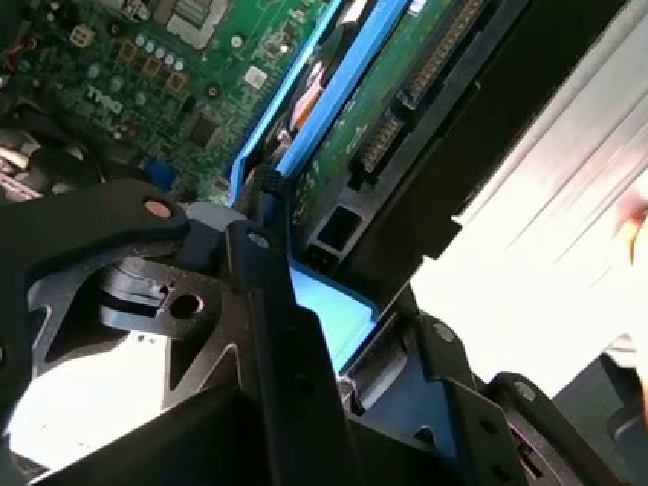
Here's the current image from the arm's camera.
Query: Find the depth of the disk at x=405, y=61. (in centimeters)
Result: 12.6
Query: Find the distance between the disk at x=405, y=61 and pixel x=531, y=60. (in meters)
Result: 0.024
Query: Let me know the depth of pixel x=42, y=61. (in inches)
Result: 15.7
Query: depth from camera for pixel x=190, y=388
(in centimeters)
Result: 10.1
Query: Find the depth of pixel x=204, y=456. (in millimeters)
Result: 72
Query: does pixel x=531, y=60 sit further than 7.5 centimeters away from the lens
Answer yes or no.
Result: Yes
